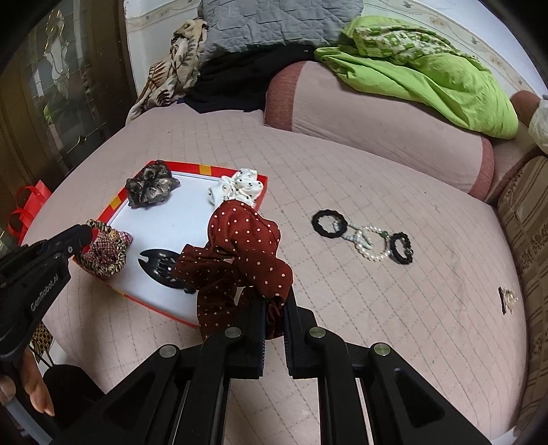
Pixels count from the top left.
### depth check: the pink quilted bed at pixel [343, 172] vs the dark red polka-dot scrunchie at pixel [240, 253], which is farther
The pink quilted bed is the more distant one.

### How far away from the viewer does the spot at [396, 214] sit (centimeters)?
Estimated at 35.5cm.

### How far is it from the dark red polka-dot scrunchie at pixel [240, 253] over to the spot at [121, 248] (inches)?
Roughly 5.9in in a straight line.

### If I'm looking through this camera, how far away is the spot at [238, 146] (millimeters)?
It's 474mm away.

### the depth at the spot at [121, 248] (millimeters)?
Around 179mm.

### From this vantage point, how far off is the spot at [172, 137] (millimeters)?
Its depth is about 497mm.

